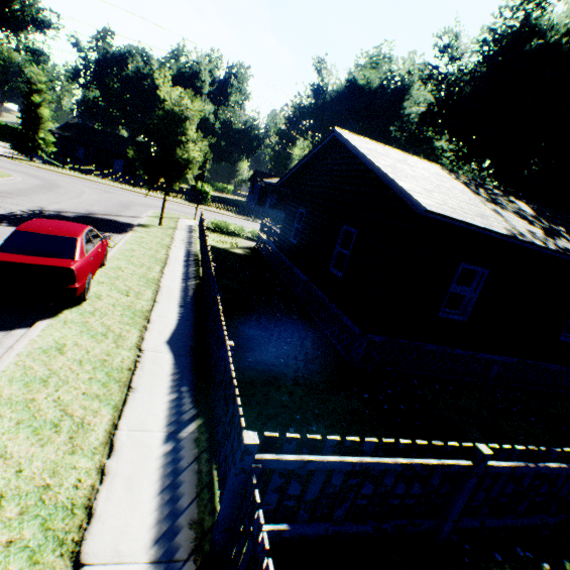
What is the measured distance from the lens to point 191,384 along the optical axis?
20.3ft

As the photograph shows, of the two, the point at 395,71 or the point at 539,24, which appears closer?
the point at 539,24

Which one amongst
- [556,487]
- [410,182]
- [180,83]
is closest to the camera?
[556,487]

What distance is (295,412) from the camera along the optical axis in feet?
21.3

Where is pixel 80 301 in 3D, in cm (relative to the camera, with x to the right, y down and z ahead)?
(-516, 40, 794)

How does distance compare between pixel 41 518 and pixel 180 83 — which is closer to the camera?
pixel 41 518

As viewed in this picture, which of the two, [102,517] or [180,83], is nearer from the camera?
[102,517]

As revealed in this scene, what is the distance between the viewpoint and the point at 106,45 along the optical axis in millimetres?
58949

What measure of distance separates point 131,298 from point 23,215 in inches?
372

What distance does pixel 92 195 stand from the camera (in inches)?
936

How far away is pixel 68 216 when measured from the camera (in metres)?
15.9

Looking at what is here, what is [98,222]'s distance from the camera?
16.5m

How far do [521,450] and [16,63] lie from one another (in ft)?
362

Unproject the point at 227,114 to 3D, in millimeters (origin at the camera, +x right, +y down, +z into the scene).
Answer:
(-9085, -26677, 49489)

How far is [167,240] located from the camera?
54.5ft

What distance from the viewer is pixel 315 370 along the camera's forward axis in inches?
328

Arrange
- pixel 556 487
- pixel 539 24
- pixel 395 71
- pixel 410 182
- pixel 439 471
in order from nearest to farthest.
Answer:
pixel 439 471
pixel 556 487
pixel 410 182
pixel 539 24
pixel 395 71

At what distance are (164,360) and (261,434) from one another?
253 cm

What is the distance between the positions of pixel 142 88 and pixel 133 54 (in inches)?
371

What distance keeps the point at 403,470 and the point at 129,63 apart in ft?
249

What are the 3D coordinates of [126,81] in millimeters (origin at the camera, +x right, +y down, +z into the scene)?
(-30634, -39291, 60090)

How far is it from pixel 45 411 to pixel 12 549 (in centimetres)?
191

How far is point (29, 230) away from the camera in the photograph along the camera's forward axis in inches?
290
